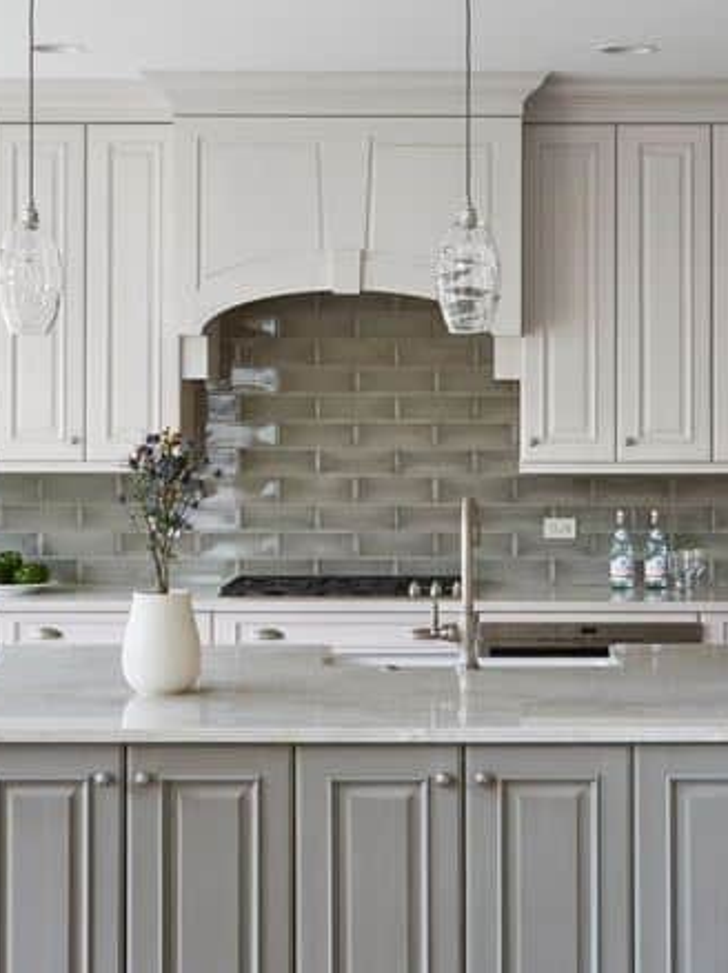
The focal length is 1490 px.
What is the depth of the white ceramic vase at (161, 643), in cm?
293.4
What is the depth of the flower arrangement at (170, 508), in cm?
289.8
